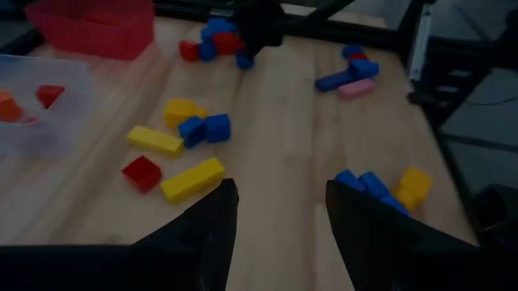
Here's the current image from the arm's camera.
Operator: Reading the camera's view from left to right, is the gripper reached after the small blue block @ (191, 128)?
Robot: yes
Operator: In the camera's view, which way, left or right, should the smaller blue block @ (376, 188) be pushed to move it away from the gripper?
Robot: right
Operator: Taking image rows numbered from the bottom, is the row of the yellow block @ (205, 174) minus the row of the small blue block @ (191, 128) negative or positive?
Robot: negative
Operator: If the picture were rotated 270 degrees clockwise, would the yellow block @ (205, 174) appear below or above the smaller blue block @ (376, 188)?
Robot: below
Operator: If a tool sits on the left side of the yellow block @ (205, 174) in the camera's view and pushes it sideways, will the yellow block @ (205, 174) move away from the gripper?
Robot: no
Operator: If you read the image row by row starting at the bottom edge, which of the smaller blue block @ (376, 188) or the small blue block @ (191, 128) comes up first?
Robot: the smaller blue block
